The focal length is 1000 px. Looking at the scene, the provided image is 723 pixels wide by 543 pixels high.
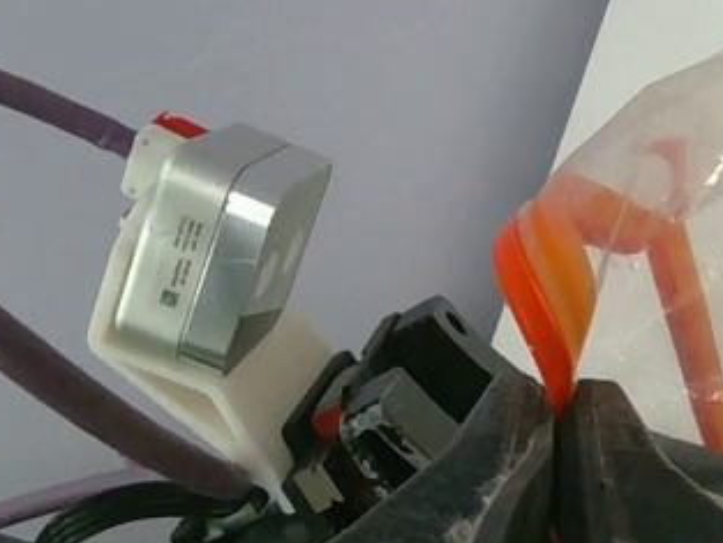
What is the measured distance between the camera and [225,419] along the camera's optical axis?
0.244 m

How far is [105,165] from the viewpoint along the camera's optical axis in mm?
615

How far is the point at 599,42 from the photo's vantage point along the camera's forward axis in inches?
23.71

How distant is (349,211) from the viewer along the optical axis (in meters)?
0.658

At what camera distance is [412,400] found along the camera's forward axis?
24.1 cm

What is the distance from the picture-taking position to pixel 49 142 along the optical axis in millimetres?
602

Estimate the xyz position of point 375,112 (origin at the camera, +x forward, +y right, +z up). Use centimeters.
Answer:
(63.6, 1.2, 10.0)

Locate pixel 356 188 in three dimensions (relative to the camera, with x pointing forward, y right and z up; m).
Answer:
(0.652, 0.001, 0.053)

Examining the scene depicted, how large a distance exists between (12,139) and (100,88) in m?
0.054

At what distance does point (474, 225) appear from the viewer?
26.82 inches

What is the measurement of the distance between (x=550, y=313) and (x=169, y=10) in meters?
0.493

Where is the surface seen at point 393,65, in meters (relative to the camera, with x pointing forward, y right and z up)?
(0.627, 0.023, 0.127)

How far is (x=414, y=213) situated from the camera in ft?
2.192

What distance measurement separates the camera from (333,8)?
0.607m

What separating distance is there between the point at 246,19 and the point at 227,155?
39.9 cm

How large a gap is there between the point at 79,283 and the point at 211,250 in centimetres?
44.4
